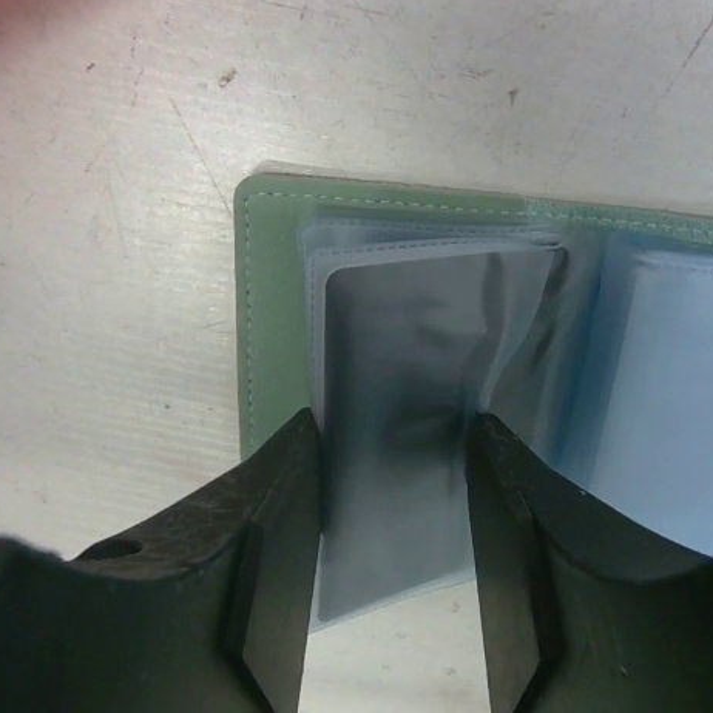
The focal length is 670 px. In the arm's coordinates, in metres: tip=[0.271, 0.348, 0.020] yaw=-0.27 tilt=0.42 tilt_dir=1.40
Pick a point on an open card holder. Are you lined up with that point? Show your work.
Open card holder: pixel (270, 314)
Where the gripper would land: (394, 423)
Offset right in the picture ~ -0.029 m
Offset up in the picture ~ 0.021 m
Picture right, in the arm's axes = (cos(yaw), sin(yaw)) = (cos(-0.27), sin(-0.27)) = (0.964, -0.267)
Picture up, in the arm's axes = (-sin(yaw), cos(yaw)) = (0.267, 0.964)
Move = offset right * picture right + offset up * picture up = -0.029 * (0.964, -0.267) + 0.021 * (0.267, 0.964) = (-0.022, 0.028) m
Target = tip + move = (0.271, 0.348) + (-0.022, 0.028) = (0.249, 0.376) m
Distance to move = sqrt((-0.022)**2 + 0.028**2) = 0.036 m
Lined up (within 0.02 m)? 0.036 >= 0.02, so no
